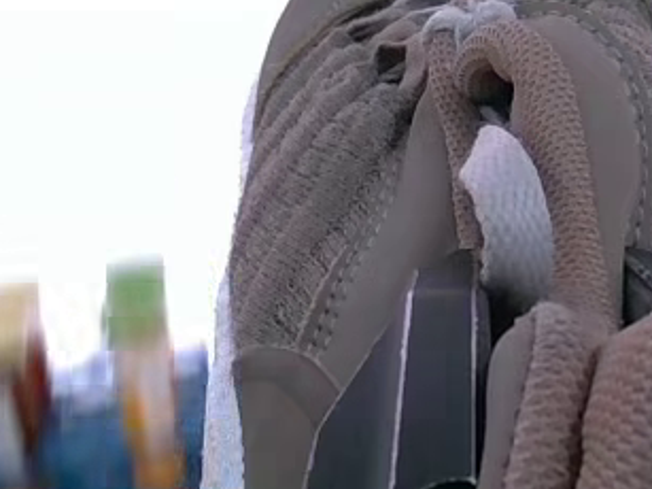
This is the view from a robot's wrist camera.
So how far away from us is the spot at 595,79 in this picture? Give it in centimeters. 8 cm
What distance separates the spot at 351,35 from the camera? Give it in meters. 0.14 m
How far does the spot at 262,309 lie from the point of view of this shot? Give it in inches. 4 in
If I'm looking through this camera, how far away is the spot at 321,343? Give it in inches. 4 in
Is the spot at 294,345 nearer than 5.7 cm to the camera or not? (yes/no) no
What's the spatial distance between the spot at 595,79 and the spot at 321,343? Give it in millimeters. 45 mm
